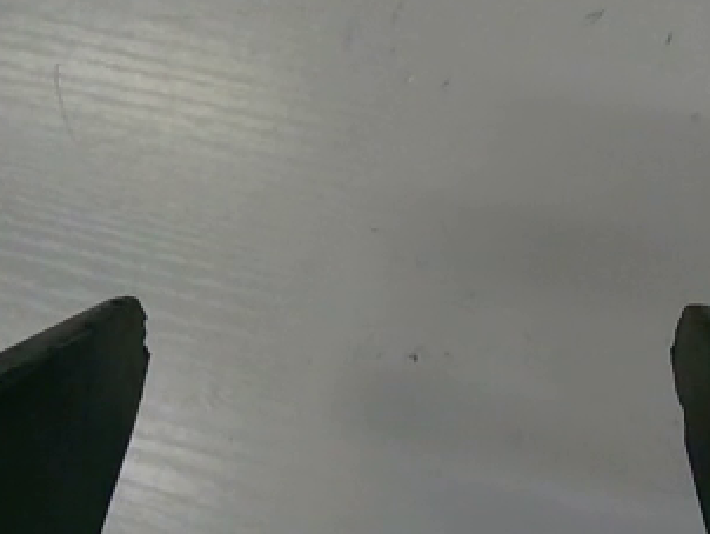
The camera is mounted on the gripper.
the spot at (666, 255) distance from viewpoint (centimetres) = 22.9
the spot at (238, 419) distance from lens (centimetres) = 24.2
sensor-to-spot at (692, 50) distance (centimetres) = 22.7
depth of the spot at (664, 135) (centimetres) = 22.9
